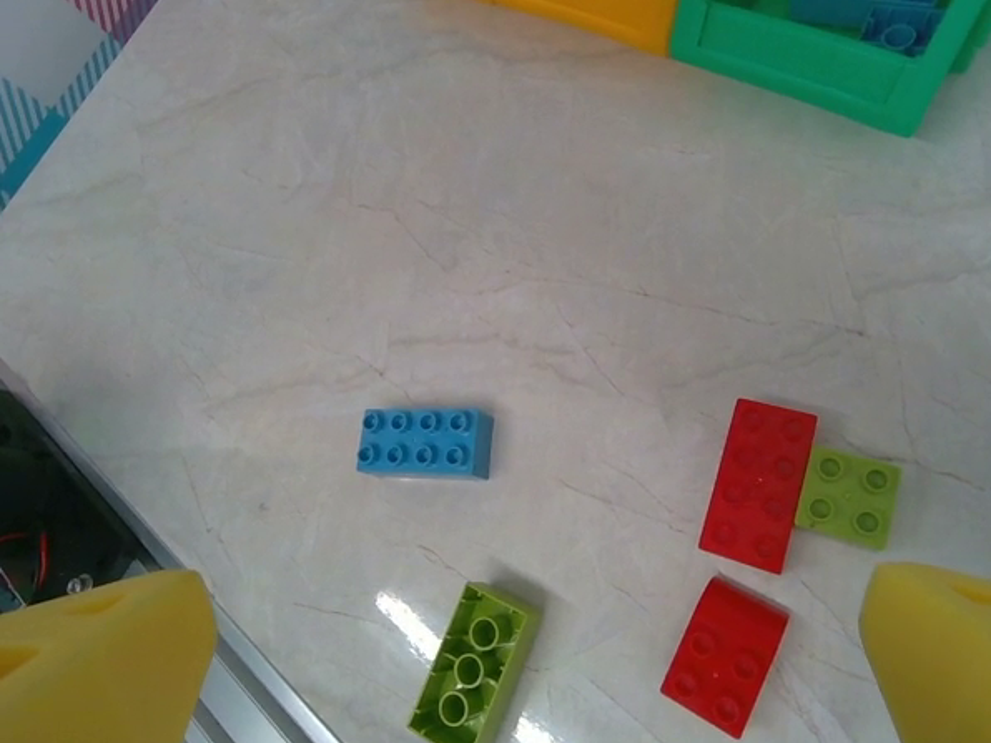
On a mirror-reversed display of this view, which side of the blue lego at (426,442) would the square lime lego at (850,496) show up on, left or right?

left

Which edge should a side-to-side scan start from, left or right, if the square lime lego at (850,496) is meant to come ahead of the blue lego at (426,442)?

right

